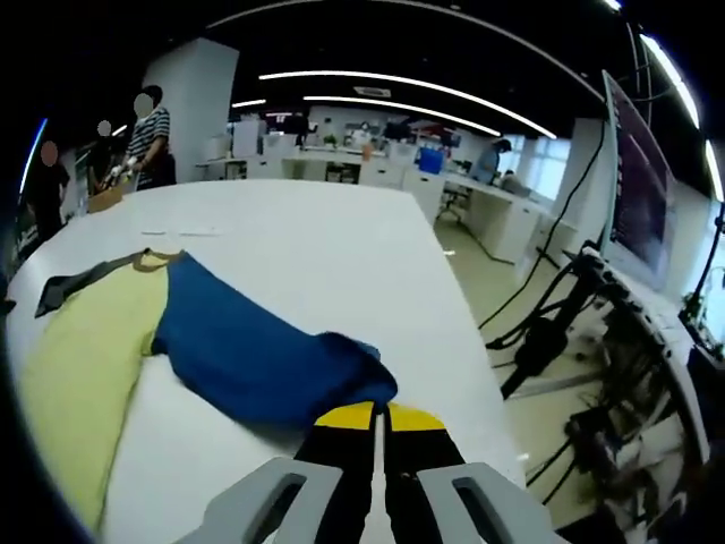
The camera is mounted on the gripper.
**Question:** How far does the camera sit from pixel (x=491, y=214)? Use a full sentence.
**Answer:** Relative to the camera, pixel (x=491, y=214) sits at a depth of 98.8in.

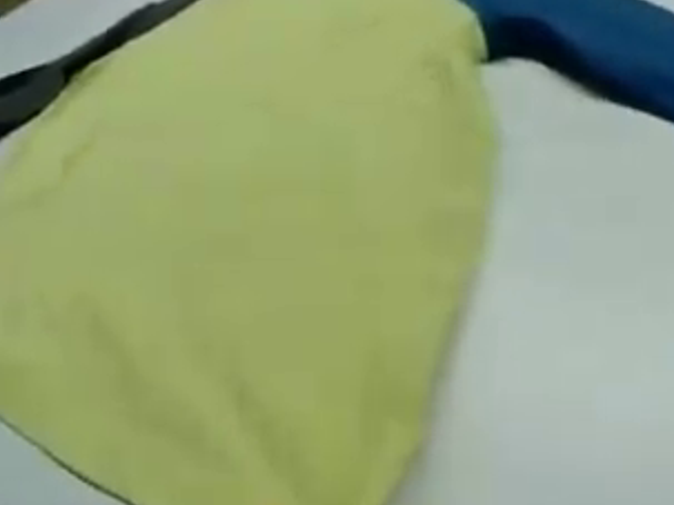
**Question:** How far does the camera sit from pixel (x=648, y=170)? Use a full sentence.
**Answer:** Relative to the camera, pixel (x=648, y=170) sits at a depth of 6.2in.

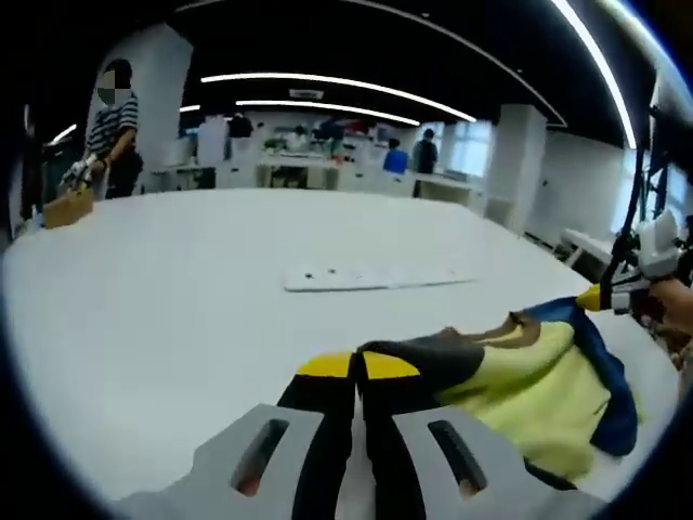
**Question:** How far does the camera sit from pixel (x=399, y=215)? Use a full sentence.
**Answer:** Relative to the camera, pixel (x=399, y=215) sits at a depth of 25.9in.

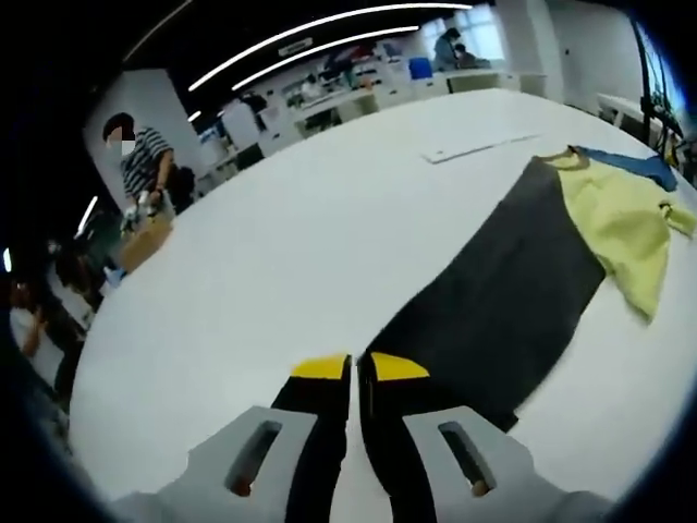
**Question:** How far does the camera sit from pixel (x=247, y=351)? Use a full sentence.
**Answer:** Relative to the camera, pixel (x=247, y=351) sits at a depth of 7.9in.

